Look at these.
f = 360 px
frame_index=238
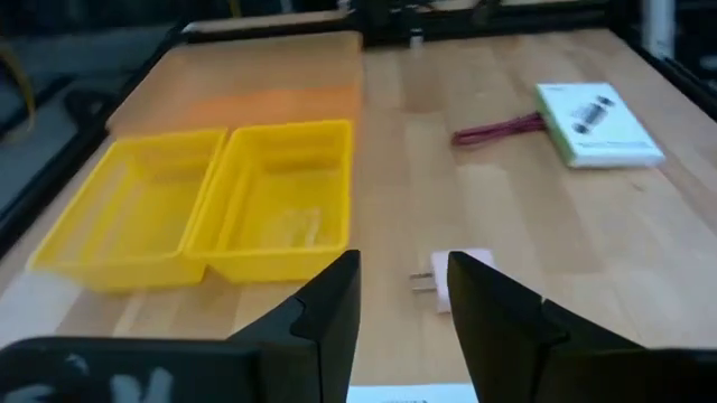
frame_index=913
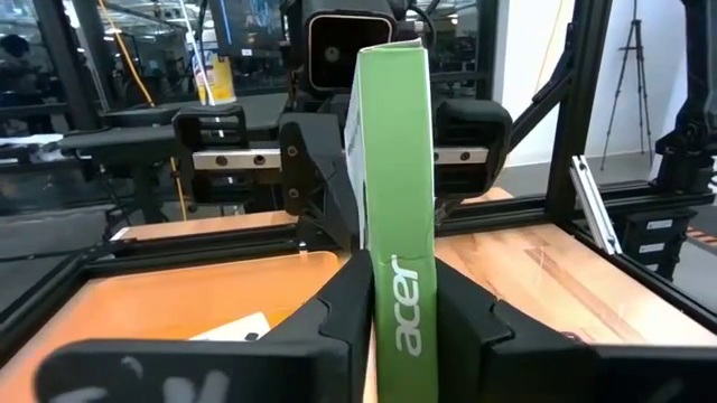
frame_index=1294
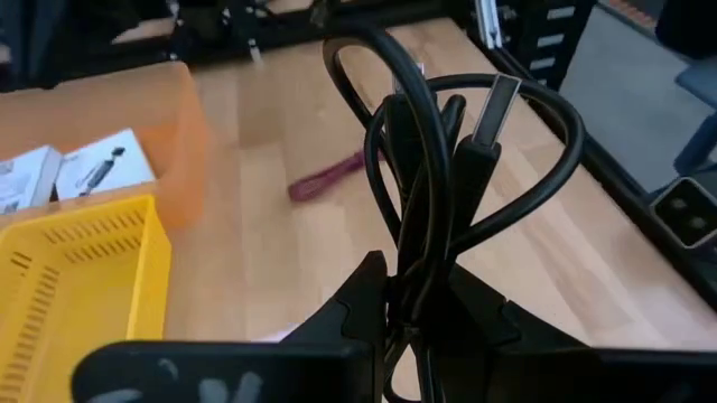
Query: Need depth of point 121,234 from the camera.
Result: 11.5 inches
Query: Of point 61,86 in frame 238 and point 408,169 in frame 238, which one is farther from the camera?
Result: point 61,86 in frame 238
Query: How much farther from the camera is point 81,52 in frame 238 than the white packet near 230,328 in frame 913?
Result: 95.0 inches
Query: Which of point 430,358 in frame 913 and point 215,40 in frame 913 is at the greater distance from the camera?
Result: point 215,40 in frame 913
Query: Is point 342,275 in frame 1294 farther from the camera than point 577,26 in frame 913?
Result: no
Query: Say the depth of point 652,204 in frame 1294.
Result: 11.1 inches
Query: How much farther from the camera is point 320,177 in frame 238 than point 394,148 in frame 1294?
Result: 10.8 inches
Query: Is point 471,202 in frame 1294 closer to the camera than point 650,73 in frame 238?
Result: yes
